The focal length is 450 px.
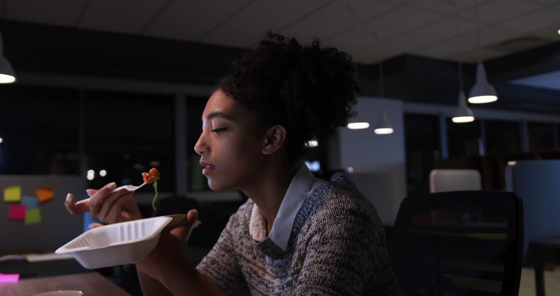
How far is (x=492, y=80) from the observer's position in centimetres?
686

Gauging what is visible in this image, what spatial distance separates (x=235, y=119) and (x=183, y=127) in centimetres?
557

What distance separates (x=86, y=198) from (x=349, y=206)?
568 millimetres

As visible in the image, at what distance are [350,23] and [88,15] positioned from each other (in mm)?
2662

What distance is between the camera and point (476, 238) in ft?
3.82

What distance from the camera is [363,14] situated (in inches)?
181

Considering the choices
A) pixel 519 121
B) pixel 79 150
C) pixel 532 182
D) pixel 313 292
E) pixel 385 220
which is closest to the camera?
pixel 313 292

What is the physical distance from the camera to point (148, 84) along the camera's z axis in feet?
20.4

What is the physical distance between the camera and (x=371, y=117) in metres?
7.54

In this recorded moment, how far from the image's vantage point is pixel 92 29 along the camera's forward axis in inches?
189

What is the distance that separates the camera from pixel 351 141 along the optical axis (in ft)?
24.3

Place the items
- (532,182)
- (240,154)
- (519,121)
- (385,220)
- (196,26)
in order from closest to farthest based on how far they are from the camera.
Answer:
(240,154)
(532,182)
(385,220)
(196,26)
(519,121)

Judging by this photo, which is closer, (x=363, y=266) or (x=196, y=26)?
(x=363, y=266)

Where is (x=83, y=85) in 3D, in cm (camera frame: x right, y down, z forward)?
(-251, -80, 578)

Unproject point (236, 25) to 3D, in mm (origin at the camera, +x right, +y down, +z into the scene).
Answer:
(-470, -1309, 4840)

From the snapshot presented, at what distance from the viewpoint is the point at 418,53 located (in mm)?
6180

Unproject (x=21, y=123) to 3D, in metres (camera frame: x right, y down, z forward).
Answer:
(-3.20, -0.30, 5.58)

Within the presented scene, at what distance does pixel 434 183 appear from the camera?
4191 mm

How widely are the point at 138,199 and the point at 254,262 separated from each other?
512cm

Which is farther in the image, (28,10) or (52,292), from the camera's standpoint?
(28,10)

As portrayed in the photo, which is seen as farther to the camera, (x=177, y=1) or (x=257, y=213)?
(x=177, y=1)

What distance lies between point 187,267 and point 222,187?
0.66 ft

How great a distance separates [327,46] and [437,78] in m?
5.97
